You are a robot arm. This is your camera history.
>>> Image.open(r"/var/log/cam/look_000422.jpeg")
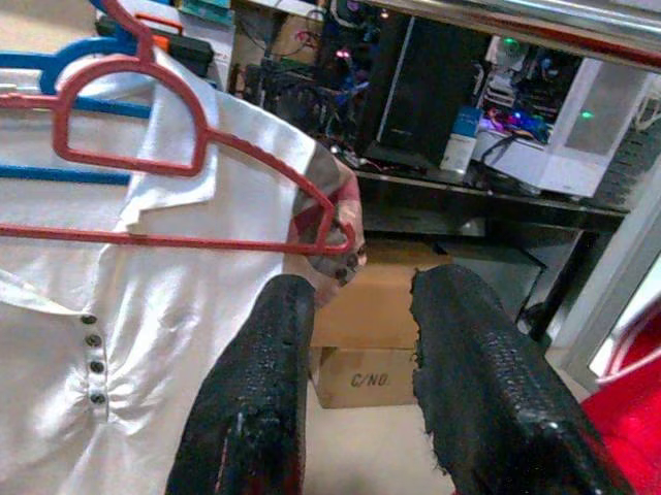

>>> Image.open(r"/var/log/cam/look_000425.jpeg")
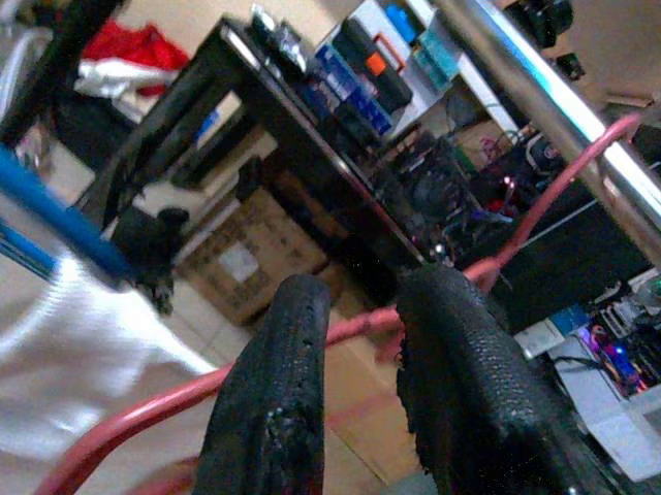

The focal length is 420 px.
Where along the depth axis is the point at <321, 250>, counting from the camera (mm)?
Approximately 1201 mm.

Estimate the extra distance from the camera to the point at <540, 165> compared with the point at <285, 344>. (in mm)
Approximately 1030 mm.

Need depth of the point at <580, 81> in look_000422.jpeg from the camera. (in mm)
Approximately 947 mm.

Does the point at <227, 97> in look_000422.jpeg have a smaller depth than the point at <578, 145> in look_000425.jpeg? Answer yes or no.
No.

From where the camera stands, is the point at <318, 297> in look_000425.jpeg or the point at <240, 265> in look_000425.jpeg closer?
The point at <318, 297> in look_000425.jpeg.

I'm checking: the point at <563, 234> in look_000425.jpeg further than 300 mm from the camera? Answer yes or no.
Yes.

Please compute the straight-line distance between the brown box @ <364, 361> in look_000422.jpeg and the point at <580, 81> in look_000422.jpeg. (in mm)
Approximately 864 mm.

